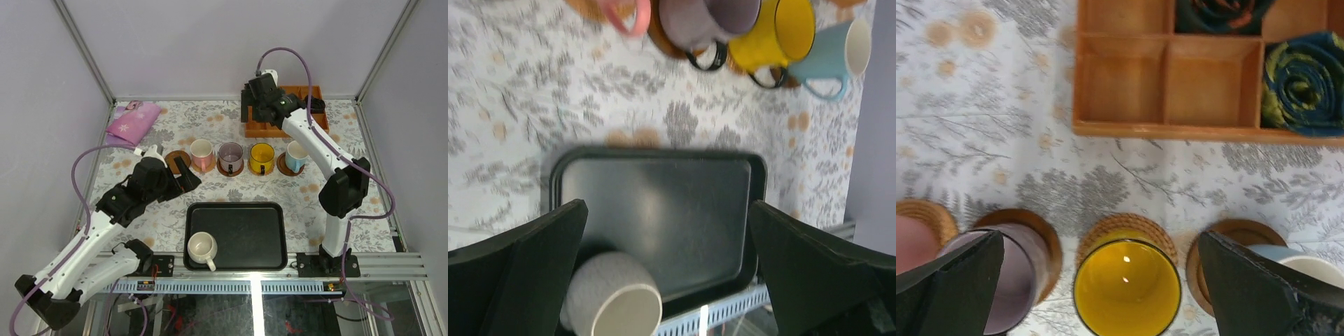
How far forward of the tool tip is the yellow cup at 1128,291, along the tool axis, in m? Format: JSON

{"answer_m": 0.075}

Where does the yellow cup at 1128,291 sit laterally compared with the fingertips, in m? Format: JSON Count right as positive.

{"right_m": 0.027}

